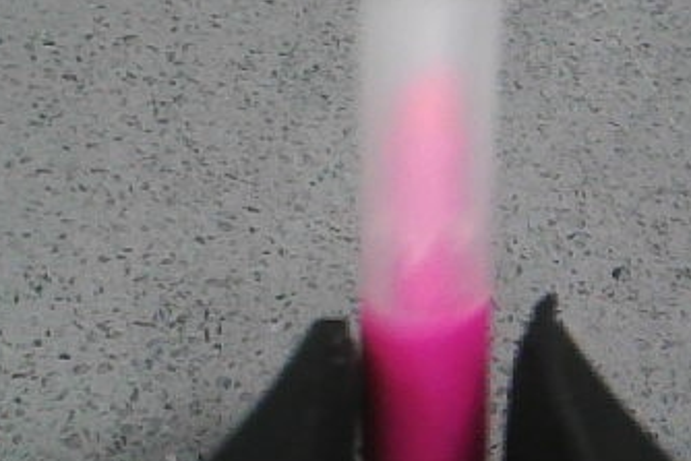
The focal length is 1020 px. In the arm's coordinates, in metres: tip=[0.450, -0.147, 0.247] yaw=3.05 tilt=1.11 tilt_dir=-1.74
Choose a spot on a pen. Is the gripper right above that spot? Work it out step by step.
Pen: at (431, 333)
Spot straight below the gripper: (438, 393)
Offset right in the image ≈ -0.004 m
Offset up in the image ≈ -0.001 m
Image right, in the arm's axes = (cos(yaw), sin(yaw)) = (cos(3.05), sin(3.05)) = (-0.996, 0.091)
Image up, in the arm's axes = (-sin(yaw), cos(yaw)) = (-0.091, -0.996)
Move = offset right · image right + offset up · image up = -0.004 · (-0.996, 0.091) + (-0.001) · (-0.091, -0.996) = (0.004, 0.001) m
New position = tip + move = (0.450, -0.147) + (0.004, 0.001) = (0.454, -0.146) m
Distance to move = √(0.004² + 0.001²) = 0.004 m
Lined up (within 0.02 m)? 0.004 < 0.02, so yes
